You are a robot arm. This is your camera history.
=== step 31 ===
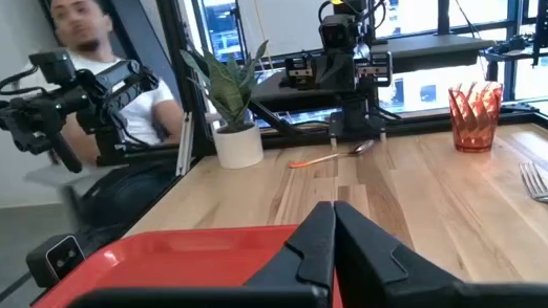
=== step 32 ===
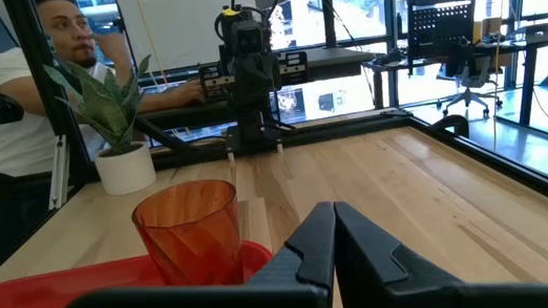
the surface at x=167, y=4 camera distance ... 2896 mm.
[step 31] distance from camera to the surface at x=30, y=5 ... 2595 mm.
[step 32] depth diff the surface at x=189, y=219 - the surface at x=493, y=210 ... -64 mm.
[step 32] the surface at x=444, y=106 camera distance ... 3429 mm.
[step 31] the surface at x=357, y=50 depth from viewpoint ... 575 mm.
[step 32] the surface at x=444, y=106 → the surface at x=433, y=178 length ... 3329 mm.
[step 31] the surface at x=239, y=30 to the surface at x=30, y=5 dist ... 1557 mm.
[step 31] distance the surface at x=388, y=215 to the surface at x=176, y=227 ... 307 mm.
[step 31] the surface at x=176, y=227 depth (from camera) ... 520 mm.
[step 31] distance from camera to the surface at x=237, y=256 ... 421 mm.
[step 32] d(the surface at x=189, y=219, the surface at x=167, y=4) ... 2961 mm.
